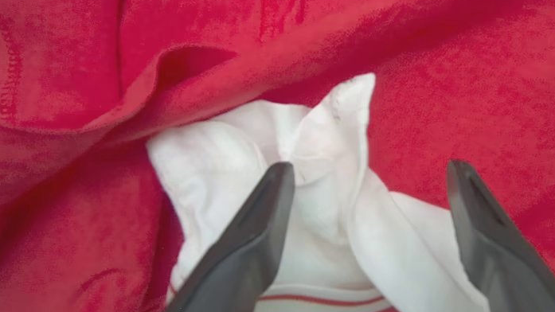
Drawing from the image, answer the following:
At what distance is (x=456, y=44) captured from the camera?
0.141 meters

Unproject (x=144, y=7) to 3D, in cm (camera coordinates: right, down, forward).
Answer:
(-4.8, -5.5, 15.2)

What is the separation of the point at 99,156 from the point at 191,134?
29 mm

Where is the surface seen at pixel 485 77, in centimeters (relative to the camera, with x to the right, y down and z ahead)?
(8.1, -3.1, 13.9)

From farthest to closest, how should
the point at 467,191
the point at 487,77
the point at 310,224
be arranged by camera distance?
the point at 487,77
the point at 310,224
the point at 467,191

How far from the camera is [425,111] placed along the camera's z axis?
14.0cm

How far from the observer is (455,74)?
14.0 centimetres

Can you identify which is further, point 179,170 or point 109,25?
point 109,25

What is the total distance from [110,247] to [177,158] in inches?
1.32

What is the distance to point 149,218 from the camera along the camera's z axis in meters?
0.130

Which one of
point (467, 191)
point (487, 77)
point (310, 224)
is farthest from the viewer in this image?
point (487, 77)

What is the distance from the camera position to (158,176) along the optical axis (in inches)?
5.07

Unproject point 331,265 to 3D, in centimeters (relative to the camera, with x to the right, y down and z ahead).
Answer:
(1.7, 3.3, 11.8)

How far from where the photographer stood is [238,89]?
127mm

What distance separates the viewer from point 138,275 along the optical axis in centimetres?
13.3

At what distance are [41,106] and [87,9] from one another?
3.7 centimetres

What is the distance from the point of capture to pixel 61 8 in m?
0.144

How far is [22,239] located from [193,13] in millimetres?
94

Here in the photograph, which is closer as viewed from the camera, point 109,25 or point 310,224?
point 310,224

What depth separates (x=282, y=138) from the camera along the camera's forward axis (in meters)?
0.128

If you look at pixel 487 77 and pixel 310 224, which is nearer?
pixel 310 224

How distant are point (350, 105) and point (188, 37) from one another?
68mm

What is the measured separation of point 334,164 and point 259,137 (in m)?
0.027
